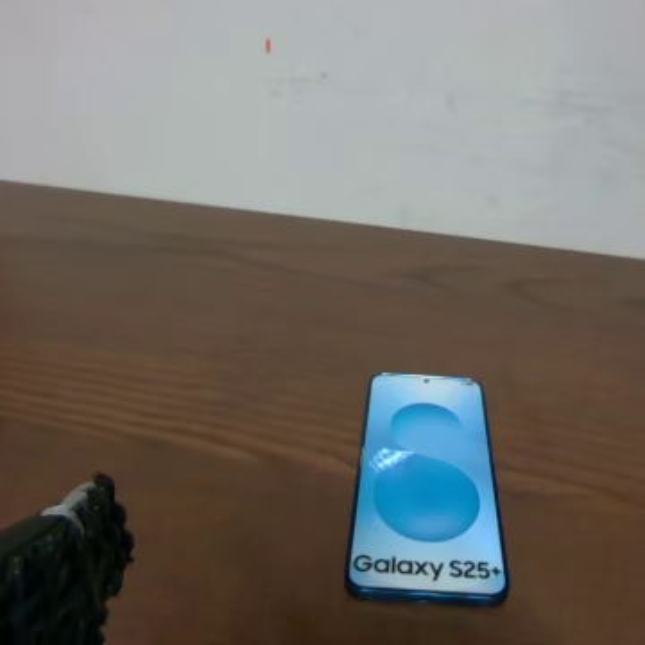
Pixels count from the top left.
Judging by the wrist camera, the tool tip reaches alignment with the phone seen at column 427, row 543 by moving down.
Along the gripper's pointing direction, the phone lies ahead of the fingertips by 5 inches.
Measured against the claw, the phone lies right.
